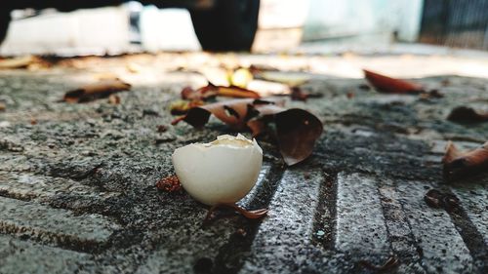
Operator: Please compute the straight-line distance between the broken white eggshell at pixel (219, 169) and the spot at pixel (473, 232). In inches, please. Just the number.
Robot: 4.7
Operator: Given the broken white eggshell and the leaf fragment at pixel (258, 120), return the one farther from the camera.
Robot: leaf fragment
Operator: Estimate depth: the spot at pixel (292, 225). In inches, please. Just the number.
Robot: 10.8
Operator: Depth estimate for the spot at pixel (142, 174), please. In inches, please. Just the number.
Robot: 12.6
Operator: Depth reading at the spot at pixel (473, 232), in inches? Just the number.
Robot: 11.0
